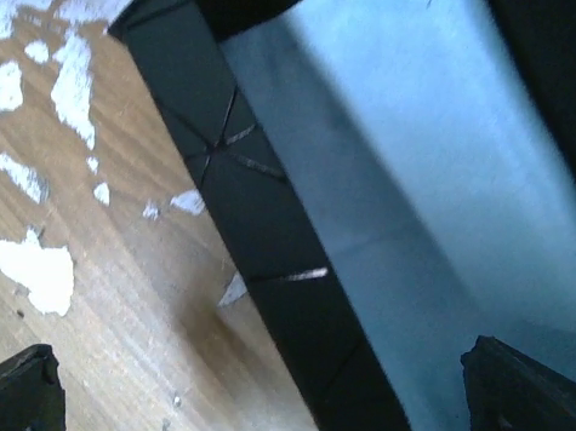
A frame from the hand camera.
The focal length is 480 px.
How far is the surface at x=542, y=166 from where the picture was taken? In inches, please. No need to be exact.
roughly 4 in

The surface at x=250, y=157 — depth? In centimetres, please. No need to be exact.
roughly 9 cm

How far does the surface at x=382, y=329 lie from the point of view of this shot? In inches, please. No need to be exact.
roughly 4 in

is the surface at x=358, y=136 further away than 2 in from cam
yes

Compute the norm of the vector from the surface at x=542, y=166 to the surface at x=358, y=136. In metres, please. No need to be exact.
roughly 0.04 m

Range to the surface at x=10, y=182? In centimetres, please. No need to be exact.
roughly 13 cm

